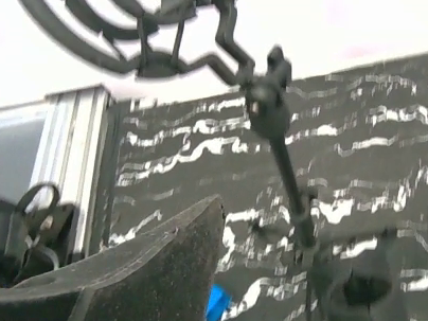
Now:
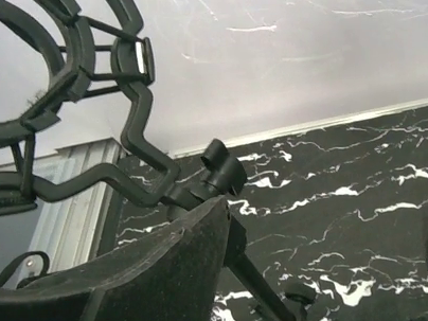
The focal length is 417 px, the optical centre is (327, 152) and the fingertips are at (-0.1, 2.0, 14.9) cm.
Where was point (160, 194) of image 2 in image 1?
[244, 79]
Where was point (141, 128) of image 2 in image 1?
[231, 32]
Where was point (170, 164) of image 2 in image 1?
[248, 58]
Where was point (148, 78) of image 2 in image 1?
out of view
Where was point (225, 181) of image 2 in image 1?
[281, 78]
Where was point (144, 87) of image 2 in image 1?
[232, 3]
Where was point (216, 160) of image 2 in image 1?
[277, 60]
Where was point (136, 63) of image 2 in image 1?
out of view
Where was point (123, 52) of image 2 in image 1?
out of view
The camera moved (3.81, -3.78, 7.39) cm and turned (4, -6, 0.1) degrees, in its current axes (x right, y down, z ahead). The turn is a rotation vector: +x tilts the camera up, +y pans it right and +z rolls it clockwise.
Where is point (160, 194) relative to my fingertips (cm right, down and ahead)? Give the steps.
Same point in image 1: (244, 79)
Lens distortion: small
Corrected for the turn = (244, 79) rotated by (-4, 6, -0.1) degrees = (289, 110)
Parallax in x = 289 - 160 = 129 px
Pixels from centre = 289 - 327 = -38 px
Depth = (focal length · move right - pixels from centre · move ahead) / parallax = (417 · 3.81 - (-38) · 7.39) / 129 = (1588.77 - (-280.82)) / 129 = 1869.59 / 129 = 14.5 cm
Right of the camera = (x - centre x) · depth / focal length = (160 - 327) · 14.5 / 417 = -5.8 cm
Down from the camera = (y - centre y) · depth / focal length = (194 - 152) · 14.5 / 417 = 1.5 cm
Offset = (right, down, depth) - fingertips = (-5.8, 1.5, 14.5) - (-0.1, 2.0, 14.9) = (-5.7, -0.5, -0.4) cm
Between the fingers? no
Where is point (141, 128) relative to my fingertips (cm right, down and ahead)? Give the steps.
Same point in image 1: (231, 32)
Lens distortion: small
Corrected for the turn = (231, 32) rotated by (-4, 6, -0.1) degrees = (277, 65)
Parallax in x = 277 - 141 = 136 px
Pixels from centre = 277 - 327 = -50 px
Depth = (focal length · move right - pixels from centre · move ahead) / parallax = (417 · 3.81 - (-50) · 7.39) / 136 = (1588.77 - (-369.5)) / 136 = 1958.27 / 136 = 14.4 cm
Right of the camera = (x - centre x) · depth / focal length = (141 - 327) · 14.4 / 417 = -6.4 cm
Down from the camera = (y - centre y) · depth / focal length = (128 - 152) · 14.4 / 417 = -0.8 cm
Offset = (right, down, depth) - fingertips = (-6.4, -0.8, 14.4) - (-0.1, 2.0, 14.9) = (-6.3, -2.8, -0.5) cm
Between the fingers? no
